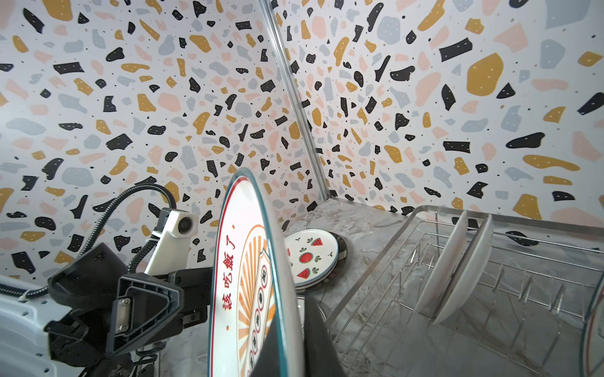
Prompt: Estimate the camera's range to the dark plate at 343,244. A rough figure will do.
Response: 60 centimetres

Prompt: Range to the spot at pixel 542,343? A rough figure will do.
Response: 30 centimetres

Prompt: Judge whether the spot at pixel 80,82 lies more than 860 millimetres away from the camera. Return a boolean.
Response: False

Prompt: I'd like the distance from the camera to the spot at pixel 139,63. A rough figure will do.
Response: 61 centimetres

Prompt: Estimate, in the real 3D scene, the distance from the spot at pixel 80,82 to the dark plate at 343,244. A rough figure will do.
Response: 81 centimetres

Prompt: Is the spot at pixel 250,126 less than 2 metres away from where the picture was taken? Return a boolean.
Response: True

